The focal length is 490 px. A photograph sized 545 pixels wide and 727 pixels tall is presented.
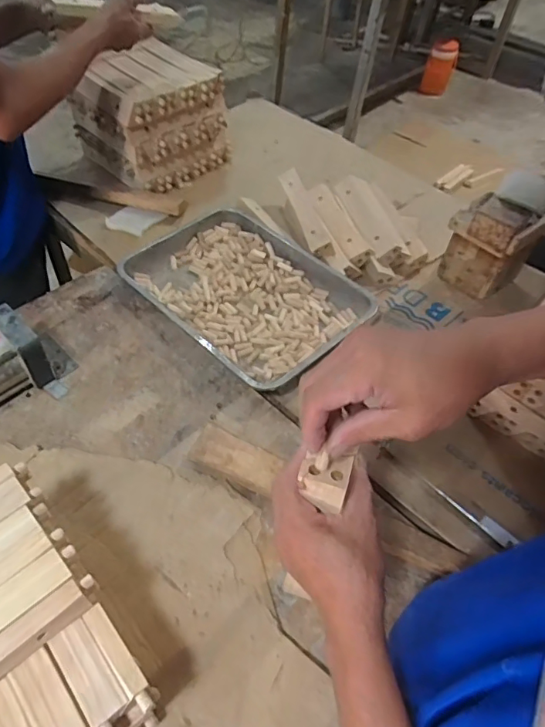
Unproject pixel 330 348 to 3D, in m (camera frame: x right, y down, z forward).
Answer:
(0.085, -0.022, 0.777)

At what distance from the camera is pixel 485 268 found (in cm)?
91.8

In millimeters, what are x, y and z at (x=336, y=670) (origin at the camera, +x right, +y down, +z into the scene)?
(47, 232, 369)

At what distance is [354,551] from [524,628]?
0.408 feet

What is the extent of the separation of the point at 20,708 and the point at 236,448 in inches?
14.39

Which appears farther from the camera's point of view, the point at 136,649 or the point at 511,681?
the point at 136,649

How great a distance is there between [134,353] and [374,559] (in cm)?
52.5

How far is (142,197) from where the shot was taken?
1.030 metres

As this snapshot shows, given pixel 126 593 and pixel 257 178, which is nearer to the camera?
pixel 126 593

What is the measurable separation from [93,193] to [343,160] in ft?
1.866

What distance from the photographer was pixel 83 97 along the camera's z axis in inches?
40.43

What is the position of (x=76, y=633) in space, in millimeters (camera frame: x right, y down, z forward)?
(-177, 241, 419)

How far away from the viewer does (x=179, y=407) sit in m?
0.721

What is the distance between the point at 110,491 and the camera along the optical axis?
0.621 m

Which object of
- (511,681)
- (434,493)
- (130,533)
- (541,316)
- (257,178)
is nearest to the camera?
(511,681)

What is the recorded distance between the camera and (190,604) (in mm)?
550

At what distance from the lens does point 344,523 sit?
414 mm

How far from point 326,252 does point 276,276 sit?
0.332 ft

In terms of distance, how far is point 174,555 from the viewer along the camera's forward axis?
0.580 m

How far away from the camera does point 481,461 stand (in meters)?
0.734

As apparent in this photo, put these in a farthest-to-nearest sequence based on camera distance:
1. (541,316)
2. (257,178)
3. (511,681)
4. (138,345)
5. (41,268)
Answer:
(257,178) > (41,268) > (138,345) > (541,316) > (511,681)

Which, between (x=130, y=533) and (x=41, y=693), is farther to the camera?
(x=130, y=533)
